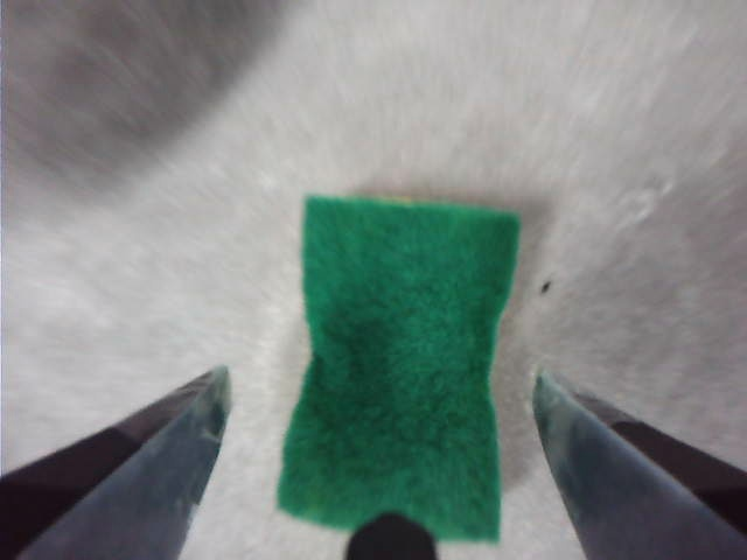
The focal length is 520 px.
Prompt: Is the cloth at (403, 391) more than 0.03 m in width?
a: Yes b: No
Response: a

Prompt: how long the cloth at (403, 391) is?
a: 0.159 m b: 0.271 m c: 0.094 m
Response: c

